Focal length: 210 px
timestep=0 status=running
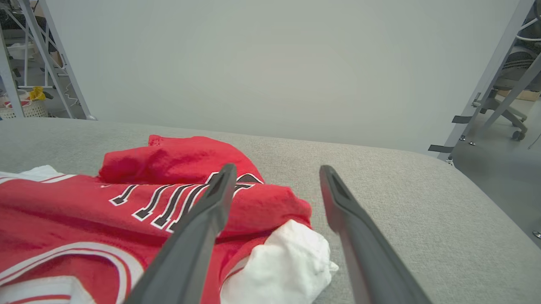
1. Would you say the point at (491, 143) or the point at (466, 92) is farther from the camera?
the point at (491, 143)
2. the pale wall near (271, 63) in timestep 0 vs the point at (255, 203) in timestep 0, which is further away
the pale wall near (271, 63) in timestep 0
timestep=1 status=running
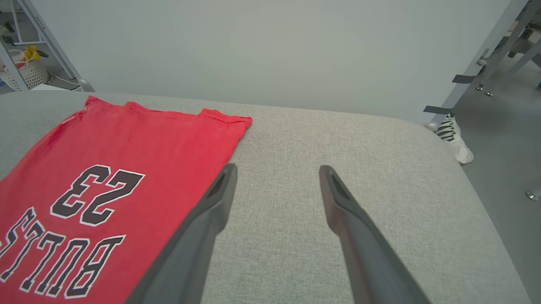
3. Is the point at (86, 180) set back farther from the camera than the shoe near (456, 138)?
no
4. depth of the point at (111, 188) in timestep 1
279mm
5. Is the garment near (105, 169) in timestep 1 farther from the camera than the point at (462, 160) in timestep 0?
no
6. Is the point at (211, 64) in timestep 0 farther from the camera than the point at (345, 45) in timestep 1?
yes
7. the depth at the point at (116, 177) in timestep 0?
251mm
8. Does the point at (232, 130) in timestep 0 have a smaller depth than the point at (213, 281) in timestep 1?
no
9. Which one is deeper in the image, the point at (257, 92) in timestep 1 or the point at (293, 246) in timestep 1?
the point at (257, 92) in timestep 1
